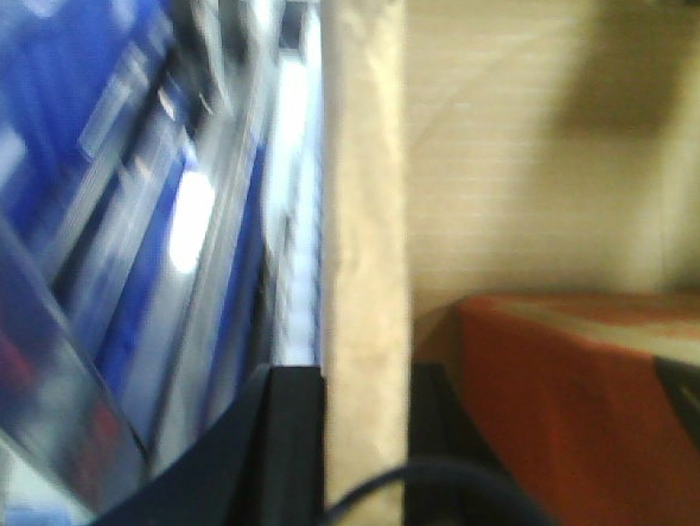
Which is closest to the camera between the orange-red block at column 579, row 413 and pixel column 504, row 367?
Pretty sure it's the orange-red block at column 579, row 413.
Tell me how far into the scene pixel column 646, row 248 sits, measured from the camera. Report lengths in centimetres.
Estimated at 26.8cm.
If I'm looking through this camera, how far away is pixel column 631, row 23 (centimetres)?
Somewhere near 26.2cm.
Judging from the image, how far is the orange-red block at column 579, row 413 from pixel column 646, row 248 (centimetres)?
Roughly 12.3cm in a straight line.
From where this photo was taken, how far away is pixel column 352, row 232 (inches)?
I'd estimate 3.4in.
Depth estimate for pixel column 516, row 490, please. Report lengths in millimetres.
Approximately 73mm.
